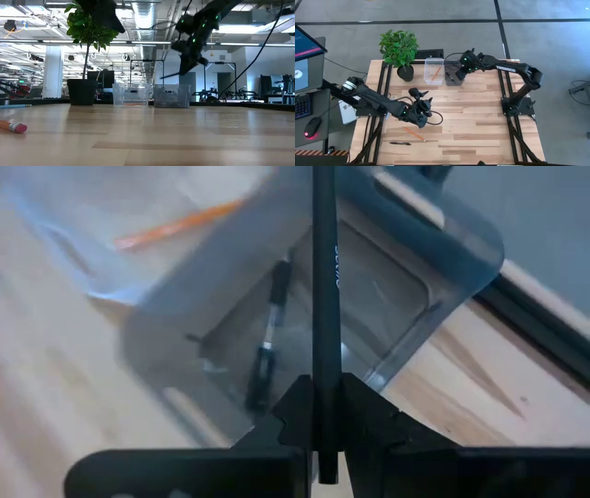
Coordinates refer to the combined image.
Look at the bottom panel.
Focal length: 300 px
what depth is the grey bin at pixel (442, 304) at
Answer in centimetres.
around 23.7 cm
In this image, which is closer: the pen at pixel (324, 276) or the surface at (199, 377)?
the pen at pixel (324, 276)
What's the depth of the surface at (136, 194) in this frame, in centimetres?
around 28.5 cm
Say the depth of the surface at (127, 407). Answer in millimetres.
around 245 mm
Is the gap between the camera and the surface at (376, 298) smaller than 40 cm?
yes
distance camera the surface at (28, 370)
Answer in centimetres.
around 25.9 cm
